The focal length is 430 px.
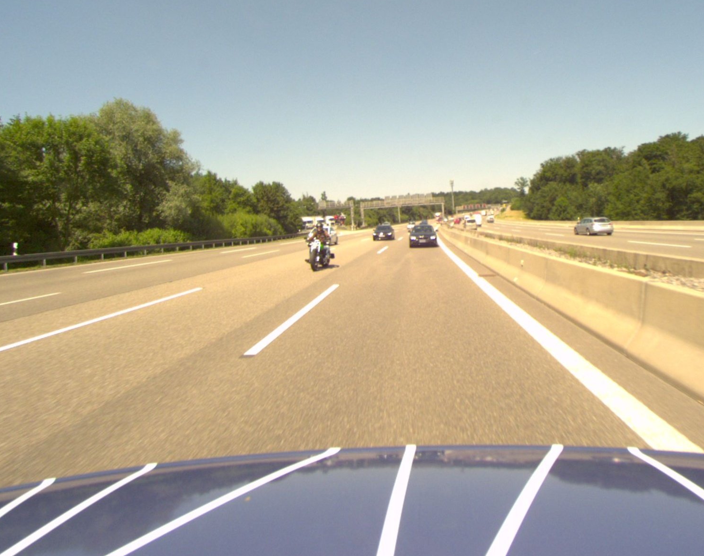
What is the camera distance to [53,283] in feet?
53.7

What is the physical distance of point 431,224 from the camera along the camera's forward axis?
30.6 meters

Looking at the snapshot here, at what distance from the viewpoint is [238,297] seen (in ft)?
35.8

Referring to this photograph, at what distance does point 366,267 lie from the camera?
16590 mm

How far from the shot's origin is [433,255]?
66.8 ft

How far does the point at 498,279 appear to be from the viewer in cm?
1128

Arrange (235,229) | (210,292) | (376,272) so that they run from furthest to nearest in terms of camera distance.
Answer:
(235,229)
(376,272)
(210,292)

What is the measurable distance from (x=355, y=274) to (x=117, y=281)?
8.26 meters

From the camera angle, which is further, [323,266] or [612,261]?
[323,266]

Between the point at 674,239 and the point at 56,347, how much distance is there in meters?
27.5

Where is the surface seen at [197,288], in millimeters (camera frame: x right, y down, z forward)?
(-4184, 205, 13013)

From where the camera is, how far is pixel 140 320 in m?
8.89

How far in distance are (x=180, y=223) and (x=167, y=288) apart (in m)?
37.7

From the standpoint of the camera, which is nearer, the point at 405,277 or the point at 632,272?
the point at 632,272

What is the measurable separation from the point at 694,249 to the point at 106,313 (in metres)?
20.7

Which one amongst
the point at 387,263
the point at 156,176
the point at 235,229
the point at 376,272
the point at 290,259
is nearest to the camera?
the point at 376,272

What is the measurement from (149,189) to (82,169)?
1667 cm

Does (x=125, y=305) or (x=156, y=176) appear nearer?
(x=125, y=305)

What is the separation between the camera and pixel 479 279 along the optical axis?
11.7 m

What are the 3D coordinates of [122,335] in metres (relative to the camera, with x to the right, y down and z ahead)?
(-3.58, 0.87, 7.71)

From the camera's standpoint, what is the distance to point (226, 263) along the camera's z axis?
21303 millimetres

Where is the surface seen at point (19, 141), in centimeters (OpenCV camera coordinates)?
(-2005, -856, 2904)

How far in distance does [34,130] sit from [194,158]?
64.6ft
